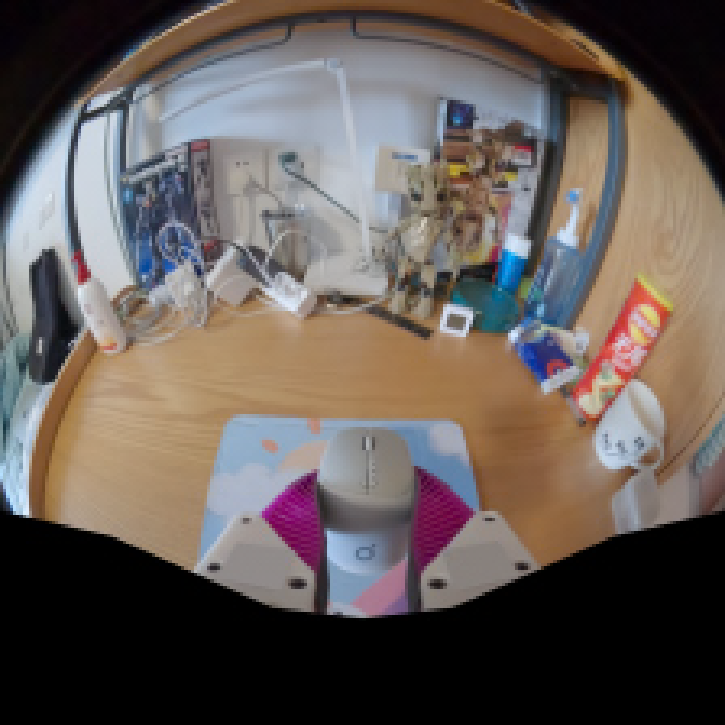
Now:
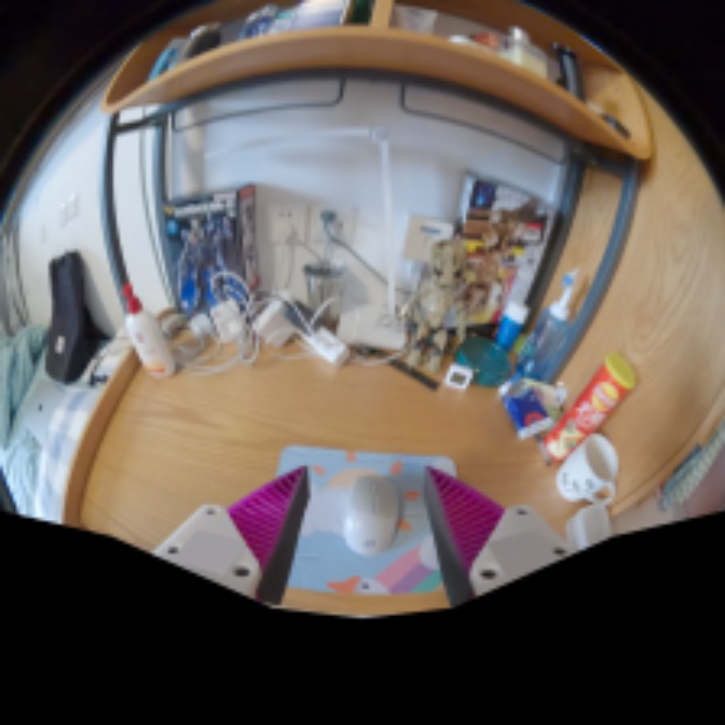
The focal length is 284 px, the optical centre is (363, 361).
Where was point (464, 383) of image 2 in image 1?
[464, 328]
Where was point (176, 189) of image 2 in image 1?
[134, 159]
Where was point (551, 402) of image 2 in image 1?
[573, 350]
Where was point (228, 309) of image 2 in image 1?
[183, 271]
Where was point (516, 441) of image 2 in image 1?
[538, 397]
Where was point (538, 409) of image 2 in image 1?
[560, 356]
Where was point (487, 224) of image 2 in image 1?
[469, 146]
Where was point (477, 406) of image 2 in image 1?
[483, 355]
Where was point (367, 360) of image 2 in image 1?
[340, 309]
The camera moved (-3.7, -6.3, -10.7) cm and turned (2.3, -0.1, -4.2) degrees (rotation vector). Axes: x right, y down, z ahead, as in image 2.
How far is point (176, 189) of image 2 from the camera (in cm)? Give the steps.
Match in image 1: (134, 159)
Lens distortion: too large to triangulate
Estimated depth ≈ 43.7 cm
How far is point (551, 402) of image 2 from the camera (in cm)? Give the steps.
Match in image 1: (573, 350)
Lens distortion: too large to triangulate
Estimated depth ≈ 48.6 cm
